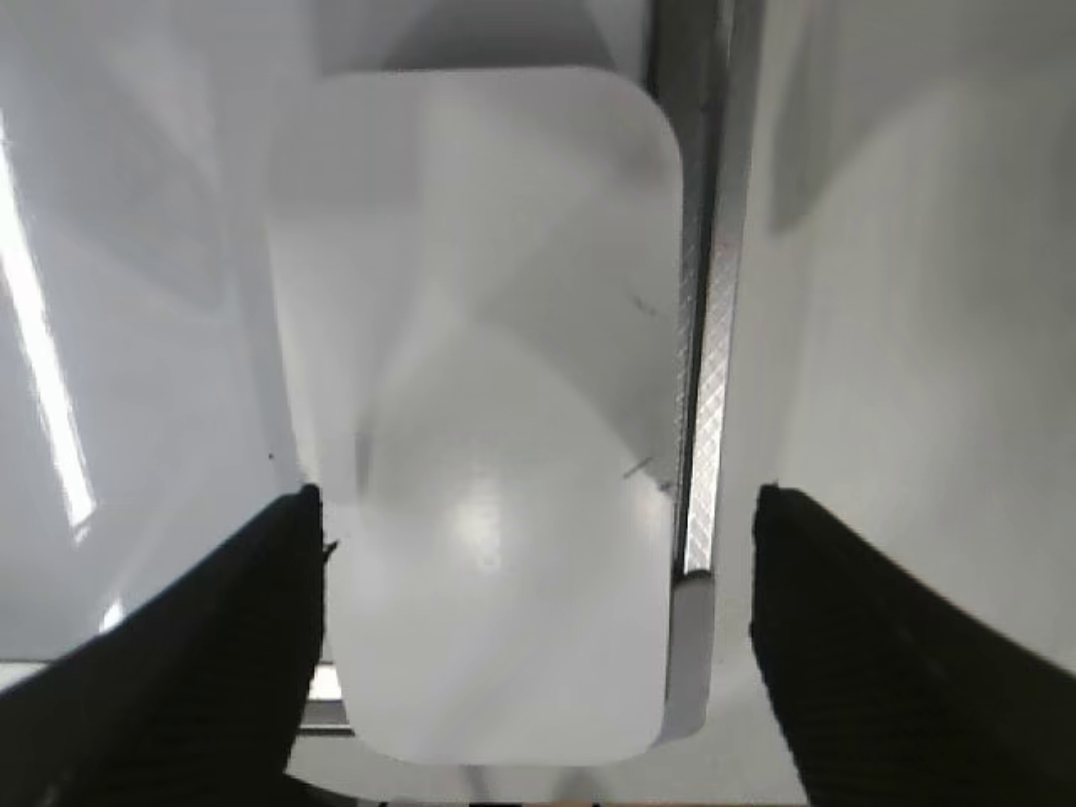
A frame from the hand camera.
> What's the grasp width for the eraser? A rough figure will do. Write numbers in words.
three inches
> Tell me the distance from the camera to the eraser. A rough figure will do. Write numbers in words.
six inches
